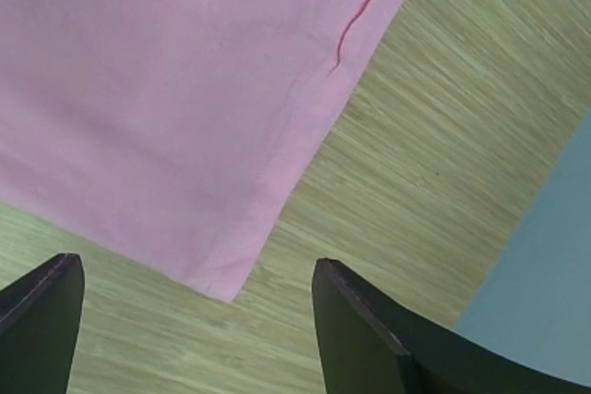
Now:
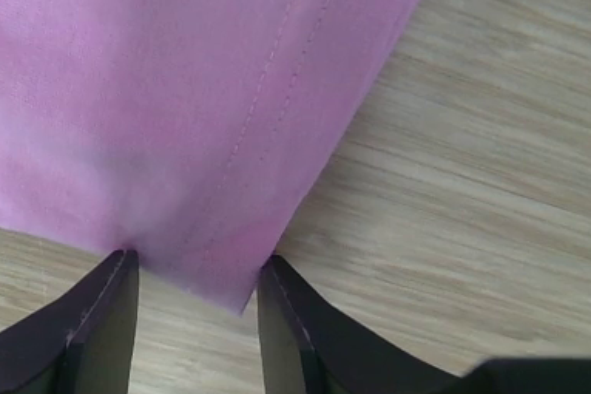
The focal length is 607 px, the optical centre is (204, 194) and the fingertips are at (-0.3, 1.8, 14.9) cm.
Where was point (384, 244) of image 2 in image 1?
[283, 271]
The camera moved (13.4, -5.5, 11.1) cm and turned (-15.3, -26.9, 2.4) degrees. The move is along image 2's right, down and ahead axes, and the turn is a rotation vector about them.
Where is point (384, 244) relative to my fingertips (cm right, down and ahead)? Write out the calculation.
Match in image 1: (283, 271)
Lens distortion: small
Corrected for the turn = (283, 271) rotated by (15.3, 26.9, -2.4) degrees = (621, 93)
Shift in x = 621 - 384 = 237 px
Pixels from centre = 621 - 204 = 417 px
Depth = (focal length × move right - pixels from centre × move ahead) / shift = (607 × 13.4 - 417 × 11.1) / 237 = (8133.8 - 4628.7) / 237 = 3505.1 / 237 = 14.8 cm
Right of the camera = (x - centre x) × depth / focal length = (384 - 204) × 14.8 / 607 = 4.4 cm
Down from the camera = (y - centre y) × depth / focal length = (244 - 194) × 14.8 / 607 = 1.2 cm
Offset = (right, down, depth) - fingertips = (4.4, 1.2, 14.8) - (-0.3, 1.8, 14.9) = (4.7, -0.6, -0.1) cm
Between the fingers? maybe
